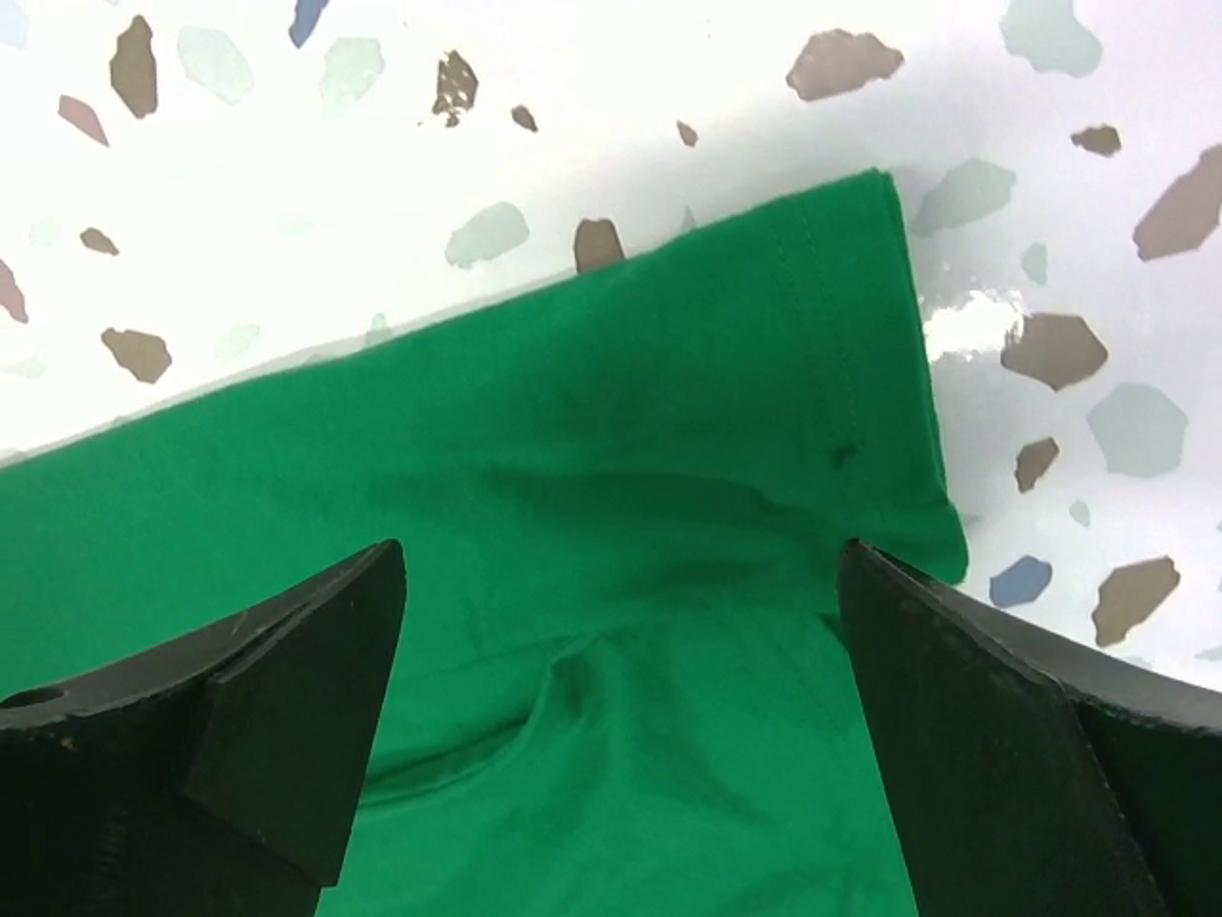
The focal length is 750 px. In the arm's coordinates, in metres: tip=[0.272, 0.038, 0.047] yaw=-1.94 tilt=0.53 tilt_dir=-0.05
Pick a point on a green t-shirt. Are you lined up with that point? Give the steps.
Green t-shirt: pixel (621, 467)
Where the gripper would land: (648, 490)
Offset right in the image ≈ -0.007 m
Offset up in the image ≈ 0.006 m
Image right, in the arm's axes = (cos(yaw), sin(yaw)) = (cos(-1.94), sin(-1.94)) = (-0.361, -0.933)
Image up, in the arm's axes = (-sin(yaw), cos(yaw)) = (0.933, -0.361)
Move = offset right × image right + offset up × image up = -0.007 × (-0.361, -0.933) + 0.006 × (0.933, -0.361) = (0.008, 0.004) m
Target = tip + move = (0.272, 0.038) + (0.008, 0.004) = (0.280, 0.042) m
Distance to move = √(0.008² + 0.004²) = 0.009 m
Lined up (within 0.02 m)? 0.009 < 0.02, so yes
